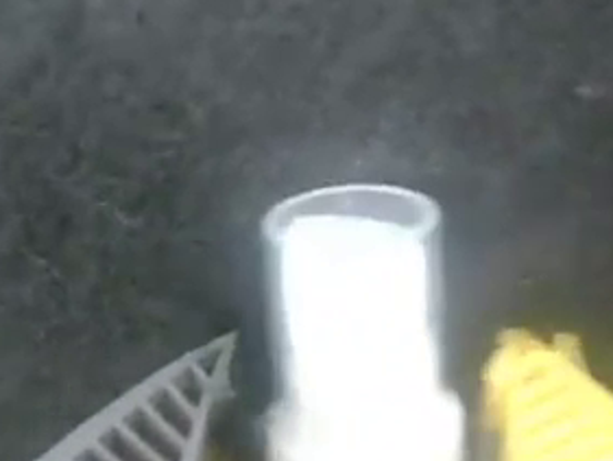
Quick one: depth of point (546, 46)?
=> Somewhere near 97 mm.
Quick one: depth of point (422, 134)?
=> Somewhere near 102 mm.
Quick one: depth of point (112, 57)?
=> Somewhere near 99 mm.
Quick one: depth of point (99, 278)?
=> Somewhere near 111 mm.
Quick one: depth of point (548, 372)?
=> Somewhere near 110 mm.
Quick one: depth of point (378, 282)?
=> Somewhere near 96 mm.
